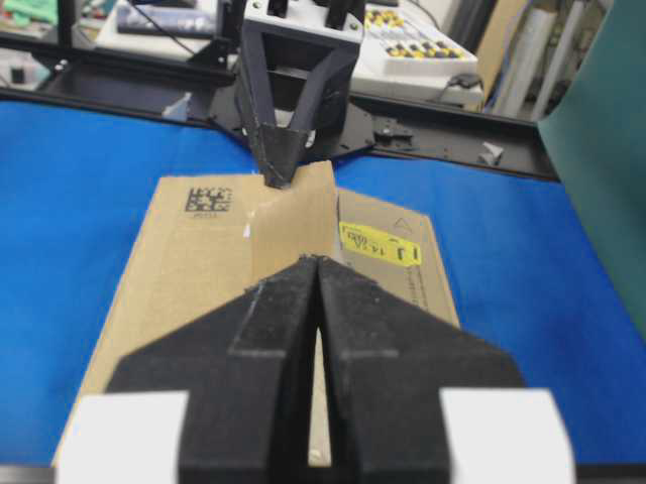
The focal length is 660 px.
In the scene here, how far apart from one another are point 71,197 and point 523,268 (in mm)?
454

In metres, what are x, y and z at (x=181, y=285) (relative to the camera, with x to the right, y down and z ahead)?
(-0.080, 0.021, 0.385)

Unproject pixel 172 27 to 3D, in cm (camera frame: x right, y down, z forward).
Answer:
(-25.4, -38.8, 114.1)

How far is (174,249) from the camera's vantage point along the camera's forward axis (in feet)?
1.35

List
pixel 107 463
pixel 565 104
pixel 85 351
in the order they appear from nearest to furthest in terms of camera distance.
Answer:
pixel 107 463 < pixel 85 351 < pixel 565 104

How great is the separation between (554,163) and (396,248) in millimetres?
507

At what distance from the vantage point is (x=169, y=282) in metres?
0.39

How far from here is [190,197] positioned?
0.46 metres

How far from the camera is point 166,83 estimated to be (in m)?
0.89

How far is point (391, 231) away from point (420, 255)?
29 millimetres

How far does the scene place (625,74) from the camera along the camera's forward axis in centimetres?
74.0

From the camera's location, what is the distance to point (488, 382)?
0.289 feet

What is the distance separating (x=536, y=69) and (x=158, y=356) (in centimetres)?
301.8

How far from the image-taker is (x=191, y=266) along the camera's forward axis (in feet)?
1.31

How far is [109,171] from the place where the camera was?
0.68 meters

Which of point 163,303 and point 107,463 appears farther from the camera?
point 163,303

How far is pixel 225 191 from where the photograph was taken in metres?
0.47

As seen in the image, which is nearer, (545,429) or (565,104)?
(545,429)

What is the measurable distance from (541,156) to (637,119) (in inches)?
8.76

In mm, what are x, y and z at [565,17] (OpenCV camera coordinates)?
(1035, -974, 2740)

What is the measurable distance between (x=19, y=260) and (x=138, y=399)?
0.51m

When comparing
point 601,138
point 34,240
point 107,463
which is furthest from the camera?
point 601,138

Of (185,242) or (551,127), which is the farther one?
(551,127)
